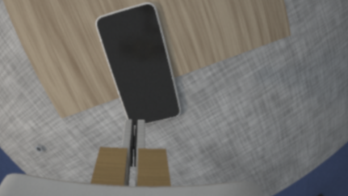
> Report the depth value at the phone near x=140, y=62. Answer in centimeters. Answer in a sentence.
Seen from the camera, the phone near x=140, y=62 lies at a depth of 23.1 cm.
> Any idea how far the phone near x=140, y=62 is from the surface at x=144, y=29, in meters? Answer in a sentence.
The segment joining the phone near x=140, y=62 and the surface at x=144, y=29 has a length of 0.039 m.
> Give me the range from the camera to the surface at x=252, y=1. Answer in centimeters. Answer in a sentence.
Measured from the camera, the surface at x=252, y=1 is 22.2 cm away.
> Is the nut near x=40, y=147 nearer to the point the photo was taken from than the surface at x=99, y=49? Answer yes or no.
no
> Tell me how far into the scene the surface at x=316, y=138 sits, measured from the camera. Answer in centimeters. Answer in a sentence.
In this image, the depth of the surface at x=316, y=138 is roughly 34.3 cm.
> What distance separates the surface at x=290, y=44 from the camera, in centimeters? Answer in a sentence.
Measured from the camera, the surface at x=290, y=44 is 25.3 cm away.
